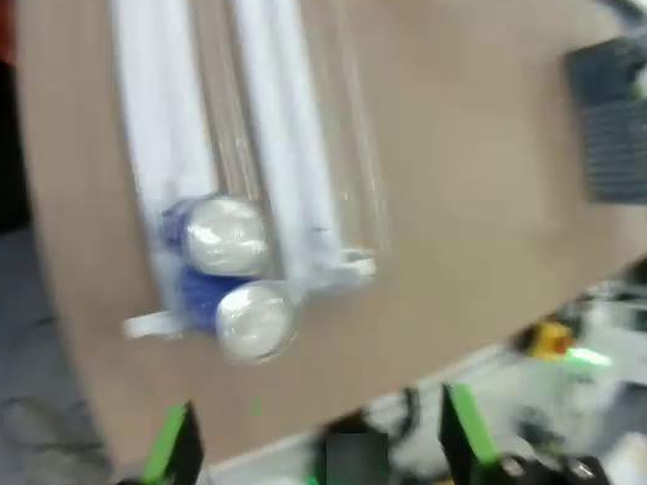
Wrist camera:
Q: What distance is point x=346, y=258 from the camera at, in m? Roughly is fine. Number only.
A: 0.46
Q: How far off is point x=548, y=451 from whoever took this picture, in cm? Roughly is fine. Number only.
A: 86
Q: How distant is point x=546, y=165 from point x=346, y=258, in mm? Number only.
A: 406
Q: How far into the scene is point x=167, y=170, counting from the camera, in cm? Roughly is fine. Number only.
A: 37
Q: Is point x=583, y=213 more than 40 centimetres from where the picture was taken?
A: yep
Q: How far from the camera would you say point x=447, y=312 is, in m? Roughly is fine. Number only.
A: 0.53
